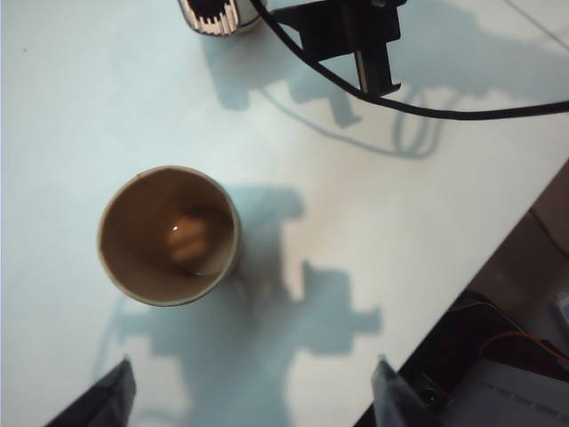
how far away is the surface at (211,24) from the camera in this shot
27 cm.

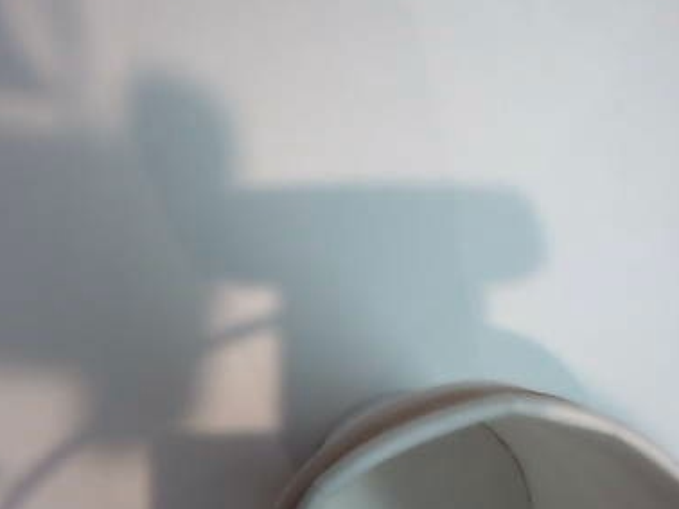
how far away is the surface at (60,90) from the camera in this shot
22 cm.

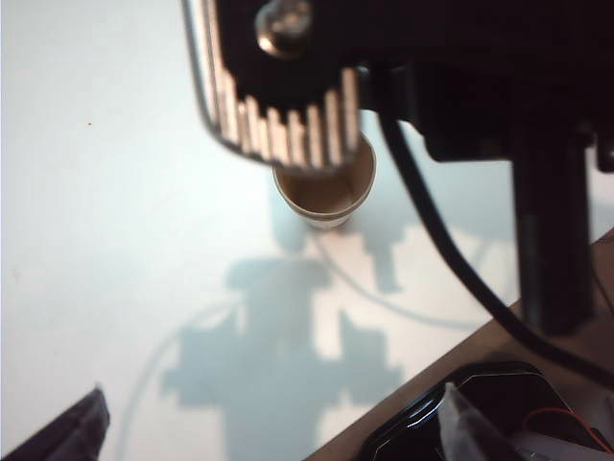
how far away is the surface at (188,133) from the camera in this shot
44 cm.

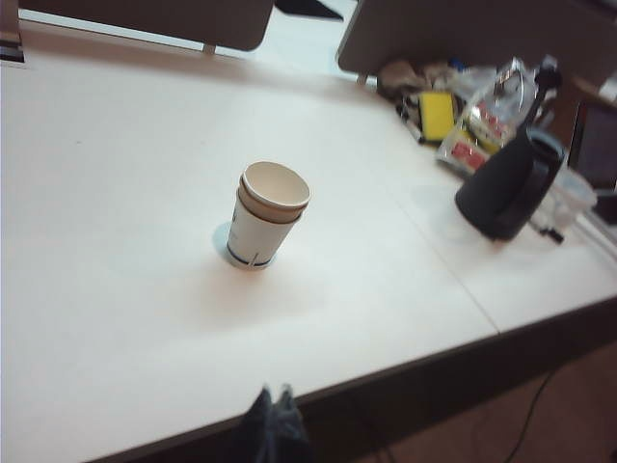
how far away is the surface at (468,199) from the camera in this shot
80 cm.

